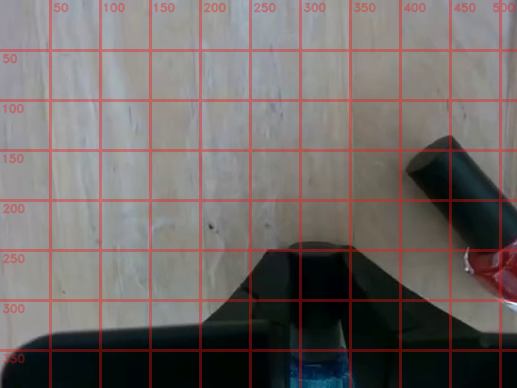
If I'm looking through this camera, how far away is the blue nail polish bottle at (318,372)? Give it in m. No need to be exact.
0.09
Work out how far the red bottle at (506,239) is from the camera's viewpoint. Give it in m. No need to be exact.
0.08
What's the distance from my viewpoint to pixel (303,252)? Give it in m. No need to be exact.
0.08
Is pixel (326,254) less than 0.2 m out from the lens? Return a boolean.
True
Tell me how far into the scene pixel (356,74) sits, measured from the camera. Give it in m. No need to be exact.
0.08
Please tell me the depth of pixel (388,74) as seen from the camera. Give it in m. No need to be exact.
0.08
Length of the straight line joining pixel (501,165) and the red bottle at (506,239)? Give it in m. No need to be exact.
0.02
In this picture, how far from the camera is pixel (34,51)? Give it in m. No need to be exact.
0.09
